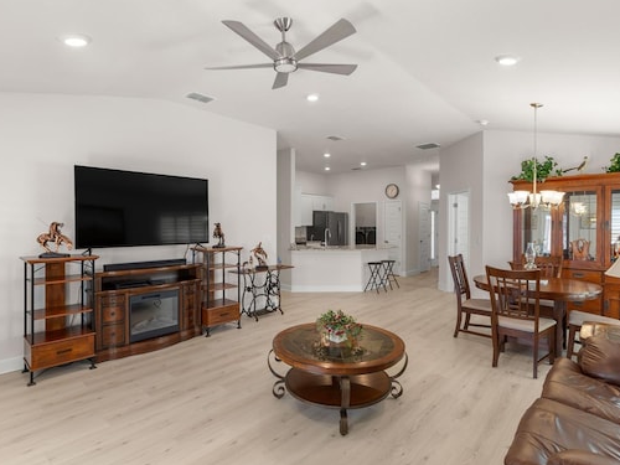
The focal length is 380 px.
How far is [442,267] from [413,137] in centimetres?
270

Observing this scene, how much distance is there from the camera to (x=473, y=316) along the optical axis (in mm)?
5647

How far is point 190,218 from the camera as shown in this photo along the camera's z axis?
478cm

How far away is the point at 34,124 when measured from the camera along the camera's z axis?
12.4 feet

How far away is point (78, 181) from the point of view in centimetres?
381

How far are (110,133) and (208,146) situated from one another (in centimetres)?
124

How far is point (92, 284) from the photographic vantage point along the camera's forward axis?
377 cm

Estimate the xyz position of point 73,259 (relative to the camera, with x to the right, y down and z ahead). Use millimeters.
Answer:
(-2165, 248, 3560)

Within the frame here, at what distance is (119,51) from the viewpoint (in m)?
3.07

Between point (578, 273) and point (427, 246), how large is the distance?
562 cm

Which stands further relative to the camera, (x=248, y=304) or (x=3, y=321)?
(x=248, y=304)

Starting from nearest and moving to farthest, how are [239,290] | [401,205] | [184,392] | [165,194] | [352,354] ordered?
1. [352,354]
2. [184,392]
3. [165,194]
4. [239,290]
5. [401,205]

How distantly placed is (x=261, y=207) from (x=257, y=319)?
5.52 ft

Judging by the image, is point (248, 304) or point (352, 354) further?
point (248, 304)

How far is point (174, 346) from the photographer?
4322 millimetres

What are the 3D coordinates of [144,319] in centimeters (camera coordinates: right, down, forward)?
(-181, 95, 424)

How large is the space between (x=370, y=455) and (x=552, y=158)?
5323mm

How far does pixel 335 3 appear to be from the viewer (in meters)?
2.42

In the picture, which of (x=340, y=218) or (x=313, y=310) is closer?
(x=313, y=310)

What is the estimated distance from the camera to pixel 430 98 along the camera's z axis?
447cm

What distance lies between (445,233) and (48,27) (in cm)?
676

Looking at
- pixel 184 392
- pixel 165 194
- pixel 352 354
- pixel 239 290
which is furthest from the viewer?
pixel 239 290

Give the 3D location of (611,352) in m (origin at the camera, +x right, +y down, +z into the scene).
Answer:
(1.83, 0.73, 2.26)
